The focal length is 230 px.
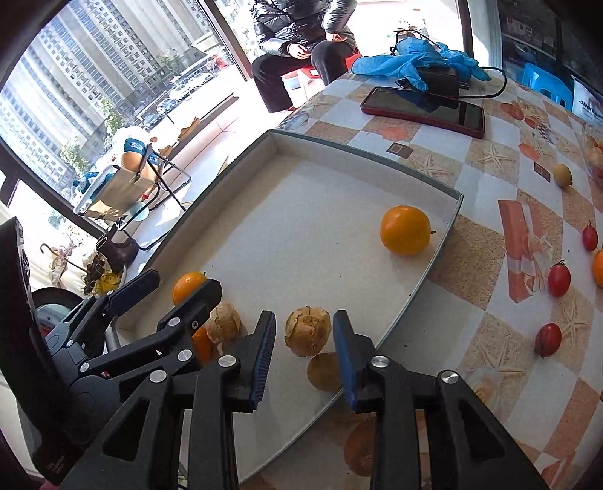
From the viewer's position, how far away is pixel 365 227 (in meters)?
0.177

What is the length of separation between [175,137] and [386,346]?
1.864 m

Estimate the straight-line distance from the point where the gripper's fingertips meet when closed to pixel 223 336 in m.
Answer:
0.063

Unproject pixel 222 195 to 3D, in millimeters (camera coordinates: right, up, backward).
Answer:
(-86, 65, -228)

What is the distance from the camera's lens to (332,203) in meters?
0.196

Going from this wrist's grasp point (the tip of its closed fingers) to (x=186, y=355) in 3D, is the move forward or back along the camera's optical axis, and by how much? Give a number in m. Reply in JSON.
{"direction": "back", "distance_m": 0.045}

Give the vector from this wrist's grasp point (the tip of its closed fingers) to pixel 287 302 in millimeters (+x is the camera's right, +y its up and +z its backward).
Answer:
(-13, 3, -41)

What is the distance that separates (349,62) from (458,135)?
1.203m

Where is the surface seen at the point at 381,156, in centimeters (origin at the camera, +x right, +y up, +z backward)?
(6.0, 7.8, -16.2)

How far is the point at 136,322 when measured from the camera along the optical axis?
207mm

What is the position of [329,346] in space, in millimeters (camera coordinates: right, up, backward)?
(17, -58, -144)

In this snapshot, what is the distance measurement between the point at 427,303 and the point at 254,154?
21.7cm

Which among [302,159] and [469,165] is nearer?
[469,165]

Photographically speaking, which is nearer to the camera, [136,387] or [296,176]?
[136,387]

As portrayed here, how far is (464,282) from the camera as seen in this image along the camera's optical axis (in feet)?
0.444

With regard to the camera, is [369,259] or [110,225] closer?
[369,259]

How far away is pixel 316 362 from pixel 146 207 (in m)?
1.339

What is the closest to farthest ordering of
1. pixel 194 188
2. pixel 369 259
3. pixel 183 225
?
pixel 369 259 < pixel 183 225 < pixel 194 188

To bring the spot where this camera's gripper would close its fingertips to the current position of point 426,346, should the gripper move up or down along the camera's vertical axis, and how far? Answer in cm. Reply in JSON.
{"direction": "down", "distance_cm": 2.1}

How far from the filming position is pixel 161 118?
5.043ft

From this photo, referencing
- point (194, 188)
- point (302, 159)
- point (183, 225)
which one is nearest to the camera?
point (183, 225)

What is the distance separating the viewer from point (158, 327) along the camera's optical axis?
103mm

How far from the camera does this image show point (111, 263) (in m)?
1.158

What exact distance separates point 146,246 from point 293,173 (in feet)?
4.620

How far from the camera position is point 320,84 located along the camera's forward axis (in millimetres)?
1198

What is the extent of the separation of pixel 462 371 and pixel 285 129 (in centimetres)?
32.2

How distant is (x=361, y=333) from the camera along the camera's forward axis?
145 millimetres
